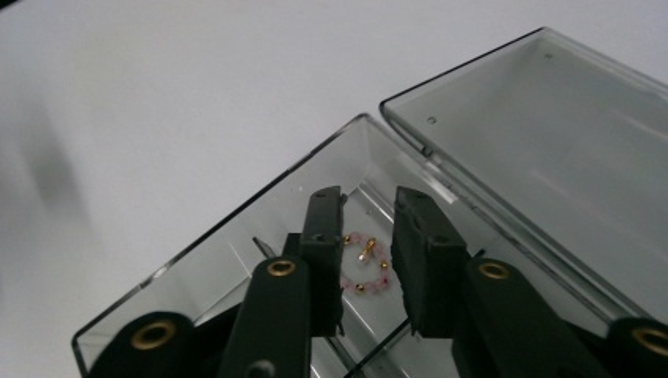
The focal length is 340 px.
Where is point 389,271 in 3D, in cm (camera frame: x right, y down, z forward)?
(2.3, 3.4, 14.2)

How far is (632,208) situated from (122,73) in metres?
0.304

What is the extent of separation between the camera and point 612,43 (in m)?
0.176

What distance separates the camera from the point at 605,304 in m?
0.122

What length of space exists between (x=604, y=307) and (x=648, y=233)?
1.48 inches

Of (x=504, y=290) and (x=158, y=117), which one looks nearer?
(x=504, y=290)

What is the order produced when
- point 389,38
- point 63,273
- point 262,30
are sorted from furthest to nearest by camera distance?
point 262,30, point 389,38, point 63,273

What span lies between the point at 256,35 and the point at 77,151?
136mm

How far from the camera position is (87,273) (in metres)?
0.171

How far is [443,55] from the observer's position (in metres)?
0.192

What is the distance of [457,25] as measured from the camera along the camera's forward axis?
7.90 inches

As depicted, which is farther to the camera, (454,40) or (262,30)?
(262,30)

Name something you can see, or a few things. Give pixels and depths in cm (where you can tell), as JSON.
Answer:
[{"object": "clear smoky plastic box", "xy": [237, 237]}, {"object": "table", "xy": [158, 95], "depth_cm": 22.3}]

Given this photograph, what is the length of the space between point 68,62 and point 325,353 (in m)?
0.287

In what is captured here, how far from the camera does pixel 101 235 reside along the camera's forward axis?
18.0 centimetres

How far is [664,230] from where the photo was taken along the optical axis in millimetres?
132

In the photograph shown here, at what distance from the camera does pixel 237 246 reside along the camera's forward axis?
0.129 meters

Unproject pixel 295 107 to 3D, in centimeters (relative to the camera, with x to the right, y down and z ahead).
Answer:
(-2.2, -4.6, 19.5)
